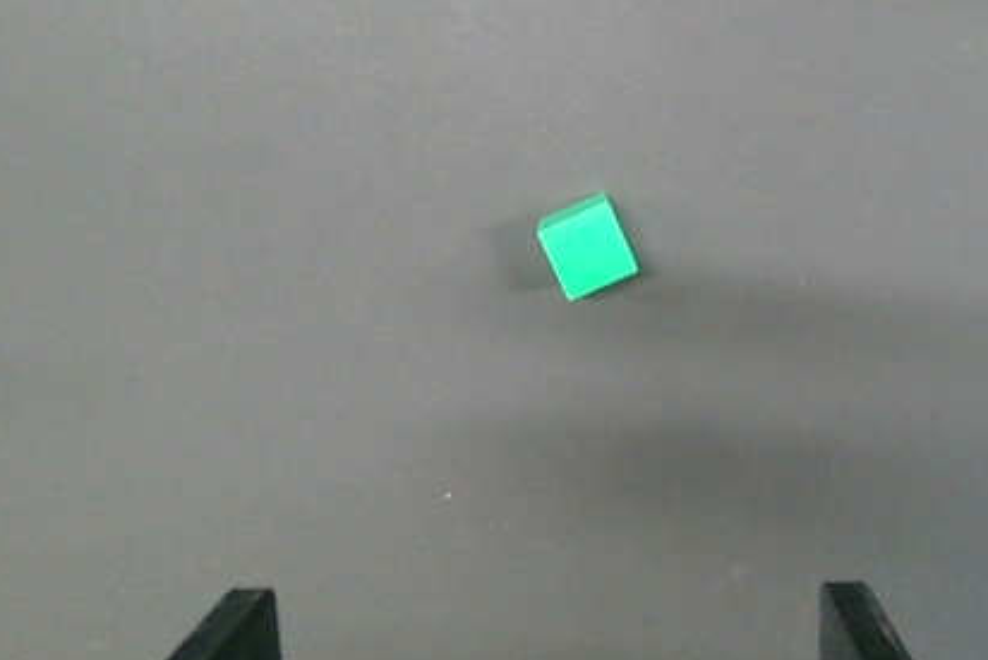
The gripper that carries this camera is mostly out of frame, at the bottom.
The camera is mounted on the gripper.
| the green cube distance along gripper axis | 265 mm. |
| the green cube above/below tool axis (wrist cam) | 63 mm up. |
